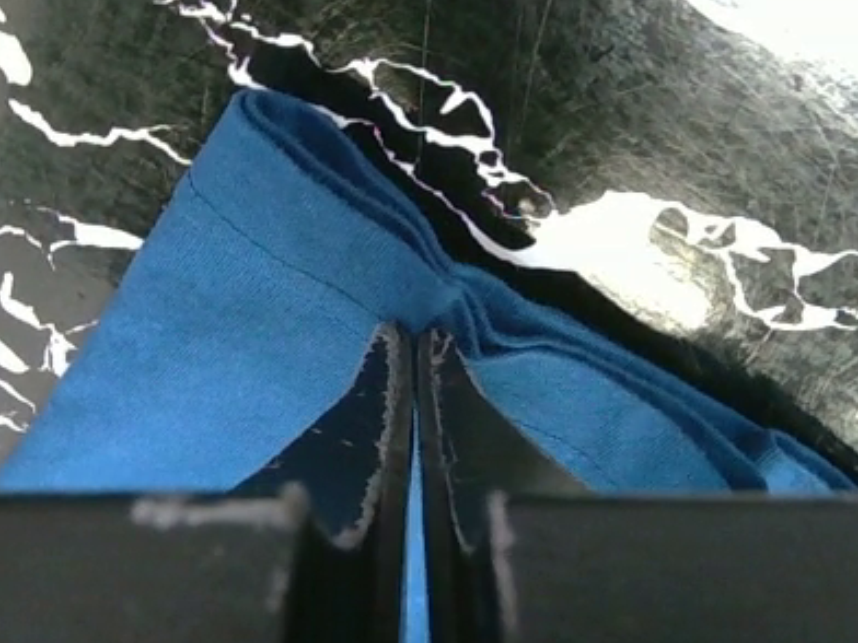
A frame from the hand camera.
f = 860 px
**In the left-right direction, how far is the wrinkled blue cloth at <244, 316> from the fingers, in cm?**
Left by 3.3 cm

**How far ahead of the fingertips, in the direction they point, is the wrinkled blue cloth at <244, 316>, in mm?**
Approximately 13 mm

